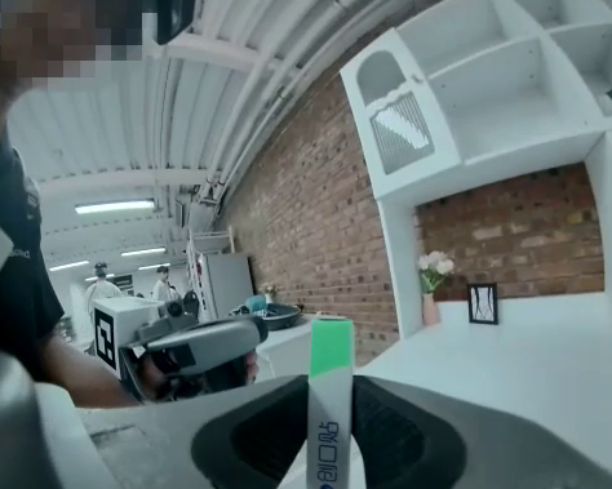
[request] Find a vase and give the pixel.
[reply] (428, 299)
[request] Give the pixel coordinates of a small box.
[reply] (329, 444)
